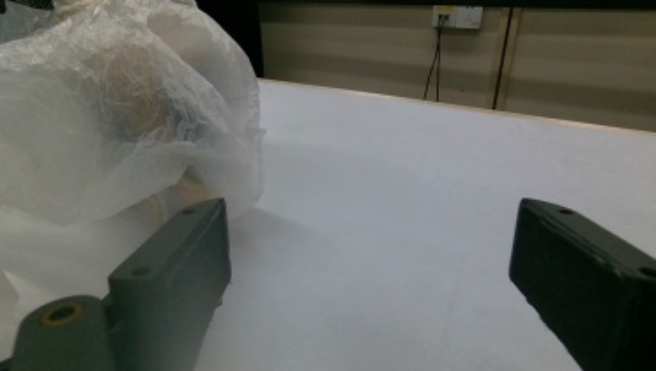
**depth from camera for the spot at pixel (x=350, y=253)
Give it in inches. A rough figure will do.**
10 inches, roughly.

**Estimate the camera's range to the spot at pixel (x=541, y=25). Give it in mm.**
Approximately 1345 millimeters.

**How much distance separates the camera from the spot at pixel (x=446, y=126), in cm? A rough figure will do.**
Approximately 43 centimeters.

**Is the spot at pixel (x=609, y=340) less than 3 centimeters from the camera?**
Nope

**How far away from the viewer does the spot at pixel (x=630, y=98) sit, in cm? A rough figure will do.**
Roughly 134 centimeters from the viewpoint.

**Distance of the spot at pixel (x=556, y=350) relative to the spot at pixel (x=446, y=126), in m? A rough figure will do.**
My estimate is 0.28 meters.

